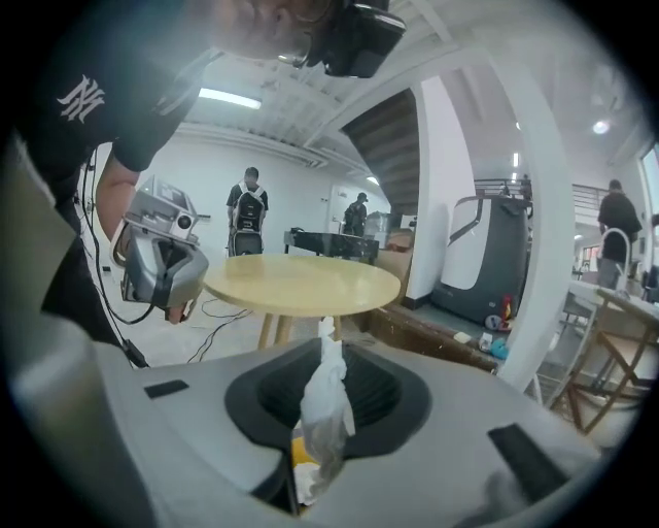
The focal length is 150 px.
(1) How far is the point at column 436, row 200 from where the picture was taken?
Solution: 118 cm
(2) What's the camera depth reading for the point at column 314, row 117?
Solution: 203 cm
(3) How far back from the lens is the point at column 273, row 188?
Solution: 299 cm
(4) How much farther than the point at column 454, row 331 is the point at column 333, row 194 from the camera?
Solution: 297 cm
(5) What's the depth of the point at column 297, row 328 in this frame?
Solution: 133 cm
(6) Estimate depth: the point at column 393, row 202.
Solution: 305 cm
